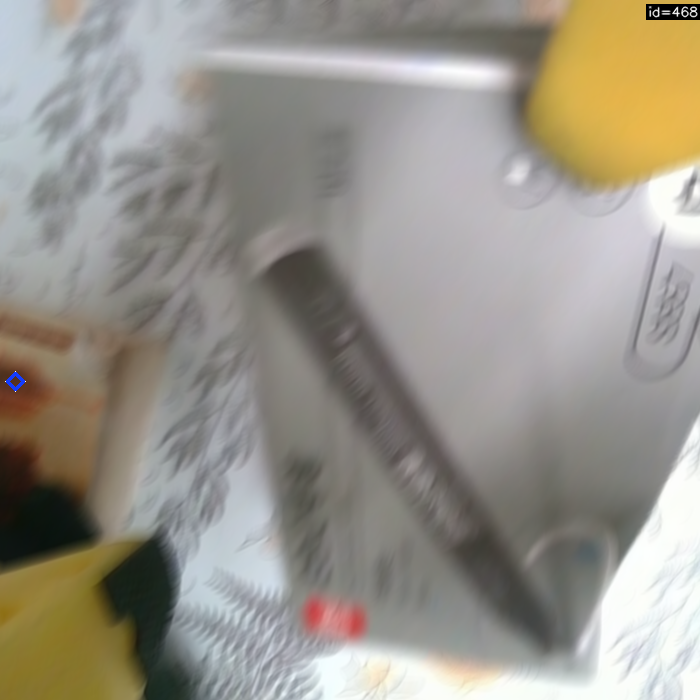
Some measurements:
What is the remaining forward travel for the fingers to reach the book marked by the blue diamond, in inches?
4.5 inches
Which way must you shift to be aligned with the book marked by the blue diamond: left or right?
left
